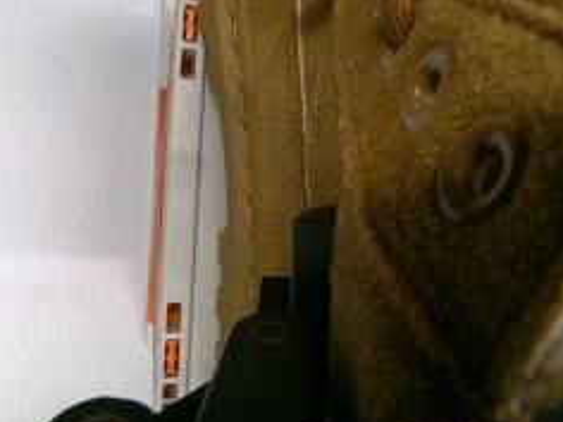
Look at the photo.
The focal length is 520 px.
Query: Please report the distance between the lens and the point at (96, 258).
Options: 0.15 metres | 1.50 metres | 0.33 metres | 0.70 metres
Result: 0.33 metres
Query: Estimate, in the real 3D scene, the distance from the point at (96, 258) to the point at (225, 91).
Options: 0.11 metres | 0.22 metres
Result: 0.22 metres
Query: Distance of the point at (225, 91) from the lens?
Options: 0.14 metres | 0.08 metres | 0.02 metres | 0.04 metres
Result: 0.14 metres
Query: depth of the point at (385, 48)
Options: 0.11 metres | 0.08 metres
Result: 0.08 metres
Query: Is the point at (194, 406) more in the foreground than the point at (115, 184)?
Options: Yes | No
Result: Yes
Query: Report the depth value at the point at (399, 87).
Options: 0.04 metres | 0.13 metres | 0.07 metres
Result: 0.07 metres
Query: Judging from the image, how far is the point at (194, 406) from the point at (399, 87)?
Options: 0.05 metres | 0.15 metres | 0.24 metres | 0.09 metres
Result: 0.05 metres
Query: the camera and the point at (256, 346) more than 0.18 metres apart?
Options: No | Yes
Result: No
